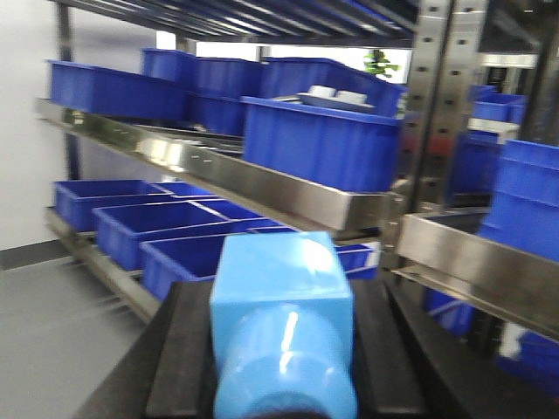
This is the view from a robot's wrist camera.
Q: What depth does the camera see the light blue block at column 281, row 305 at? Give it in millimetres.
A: 92 mm
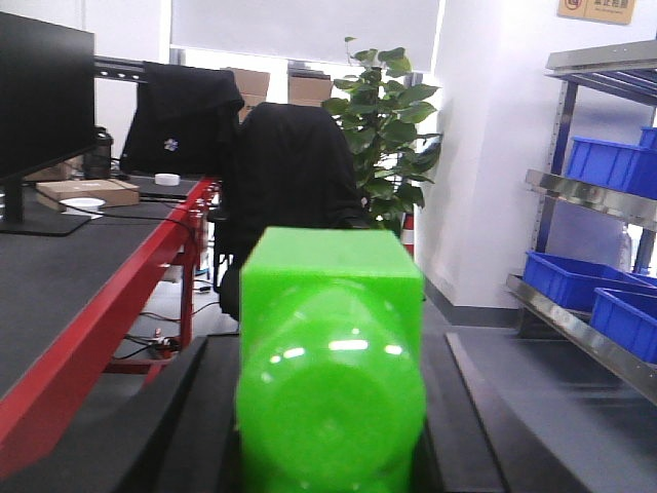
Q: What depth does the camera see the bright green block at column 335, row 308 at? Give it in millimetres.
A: 85 mm
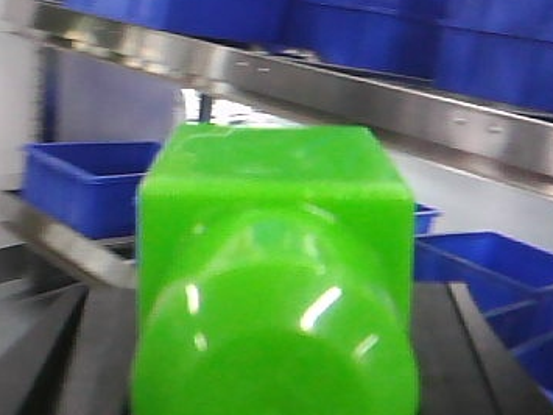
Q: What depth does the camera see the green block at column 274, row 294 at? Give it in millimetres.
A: 84 mm
